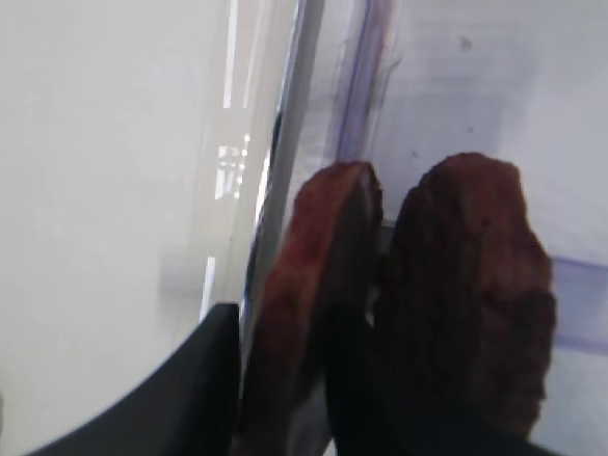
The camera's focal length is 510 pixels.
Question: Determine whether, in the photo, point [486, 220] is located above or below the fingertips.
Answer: Above

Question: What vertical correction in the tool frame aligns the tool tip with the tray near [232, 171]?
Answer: 22 millimetres up

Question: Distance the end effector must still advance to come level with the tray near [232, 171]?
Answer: About 73 millimetres

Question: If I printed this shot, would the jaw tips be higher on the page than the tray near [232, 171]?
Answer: No

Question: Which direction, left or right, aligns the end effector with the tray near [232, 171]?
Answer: Left

